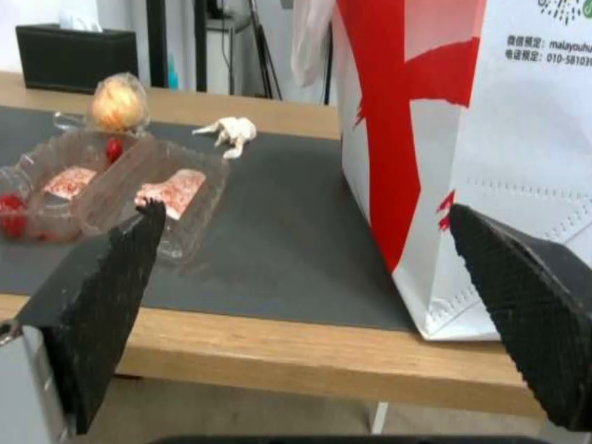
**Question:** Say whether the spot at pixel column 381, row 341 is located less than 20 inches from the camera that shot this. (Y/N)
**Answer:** Y

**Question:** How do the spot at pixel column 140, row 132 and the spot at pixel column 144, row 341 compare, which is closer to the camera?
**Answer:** spot at pixel column 144, row 341

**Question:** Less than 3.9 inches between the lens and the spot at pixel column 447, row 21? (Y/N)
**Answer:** N

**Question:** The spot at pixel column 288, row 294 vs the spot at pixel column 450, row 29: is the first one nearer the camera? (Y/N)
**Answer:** N

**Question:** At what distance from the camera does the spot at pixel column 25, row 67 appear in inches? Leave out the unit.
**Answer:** 27.3

